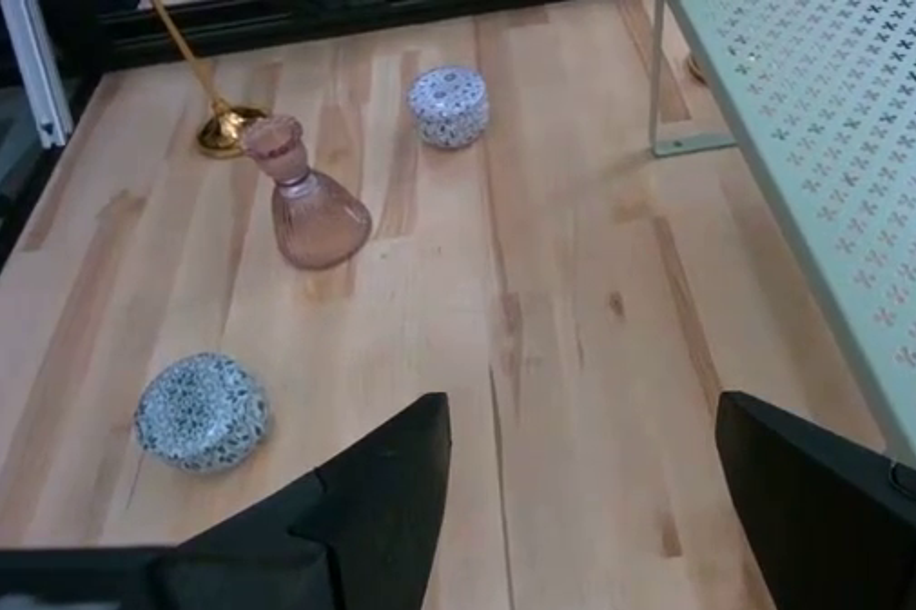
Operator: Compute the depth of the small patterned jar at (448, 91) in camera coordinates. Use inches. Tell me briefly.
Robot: Approximately 17.6 inches.
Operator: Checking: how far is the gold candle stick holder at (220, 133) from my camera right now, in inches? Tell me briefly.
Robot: I'd estimate 19.8 inches.
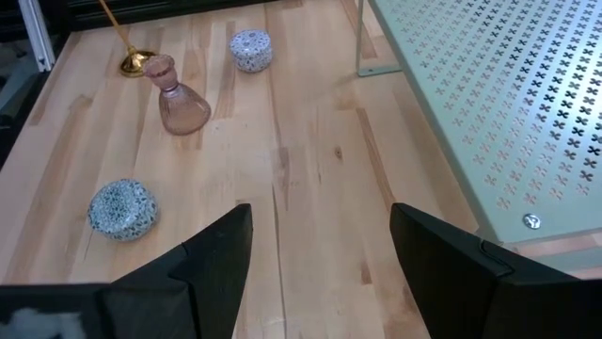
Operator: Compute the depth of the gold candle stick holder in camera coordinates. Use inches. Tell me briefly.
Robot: Approximately 19.6 inches.
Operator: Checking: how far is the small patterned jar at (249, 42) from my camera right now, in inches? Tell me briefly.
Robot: I'd estimate 17.5 inches.
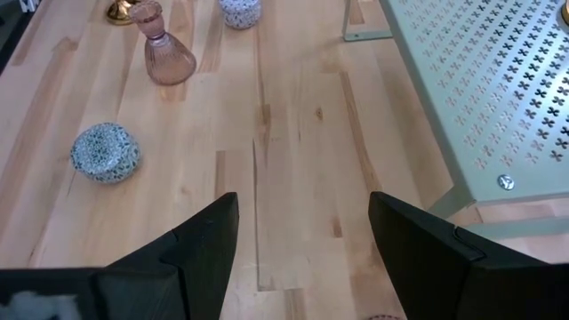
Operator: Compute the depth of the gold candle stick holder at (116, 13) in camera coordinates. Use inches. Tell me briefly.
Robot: Approximately 18.3 inches.
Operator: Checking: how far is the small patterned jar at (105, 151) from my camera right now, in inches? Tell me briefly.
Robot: I'd estimate 11.8 inches.
